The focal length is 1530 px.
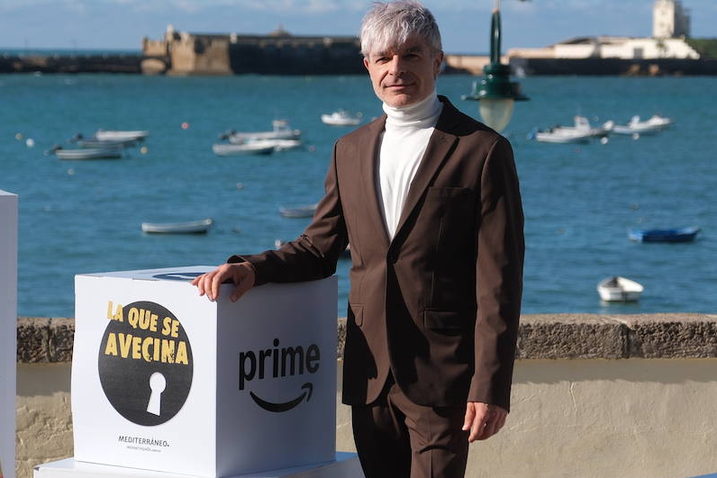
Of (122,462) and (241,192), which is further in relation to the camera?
(241,192)

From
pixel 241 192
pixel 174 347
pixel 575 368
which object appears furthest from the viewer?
pixel 241 192

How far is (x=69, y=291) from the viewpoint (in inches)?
1535

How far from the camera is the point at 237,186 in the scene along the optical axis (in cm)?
6525

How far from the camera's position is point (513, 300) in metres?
4.34

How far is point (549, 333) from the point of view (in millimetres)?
6726

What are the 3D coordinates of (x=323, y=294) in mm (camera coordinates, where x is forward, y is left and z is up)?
(4728, 107, -173)

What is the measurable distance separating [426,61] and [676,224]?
53718 millimetres

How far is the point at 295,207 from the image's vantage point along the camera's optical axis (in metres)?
54.5

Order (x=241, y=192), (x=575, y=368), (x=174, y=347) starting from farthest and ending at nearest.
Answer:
(x=241, y=192) > (x=575, y=368) > (x=174, y=347)

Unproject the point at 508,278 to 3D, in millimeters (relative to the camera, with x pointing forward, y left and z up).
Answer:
(4341, -422, -112)

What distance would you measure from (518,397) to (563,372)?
0.75 ft

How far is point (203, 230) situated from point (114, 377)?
45116mm

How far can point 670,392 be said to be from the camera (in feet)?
22.5

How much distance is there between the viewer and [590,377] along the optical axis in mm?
6819

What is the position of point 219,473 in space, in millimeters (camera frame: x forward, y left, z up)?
(4391, 400, -677)

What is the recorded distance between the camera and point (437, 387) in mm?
4414

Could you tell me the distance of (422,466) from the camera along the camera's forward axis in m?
4.42

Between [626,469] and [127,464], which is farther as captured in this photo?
[626,469]

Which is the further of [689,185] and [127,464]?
[689,185]

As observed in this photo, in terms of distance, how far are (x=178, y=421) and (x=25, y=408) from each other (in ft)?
8.09

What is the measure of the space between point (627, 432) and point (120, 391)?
3.04 meters

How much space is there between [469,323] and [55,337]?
105 inches
